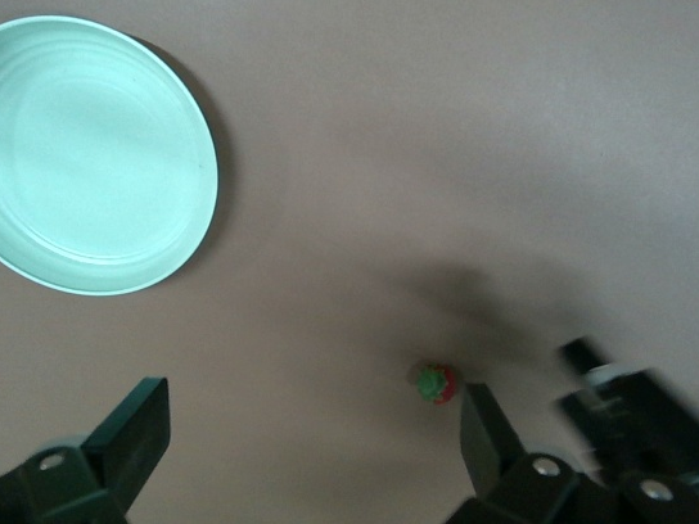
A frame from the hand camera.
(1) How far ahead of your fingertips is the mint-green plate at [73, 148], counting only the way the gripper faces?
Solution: The approach-axis offset between the TCP and the mint-green plate at [73, 148] is 20.9 cm.
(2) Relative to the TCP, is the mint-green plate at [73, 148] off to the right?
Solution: No.
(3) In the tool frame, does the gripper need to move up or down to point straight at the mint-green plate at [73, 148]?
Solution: To aim directly at the mint-green plate at [73, 148], the end effector must shift, in its own frame, up.
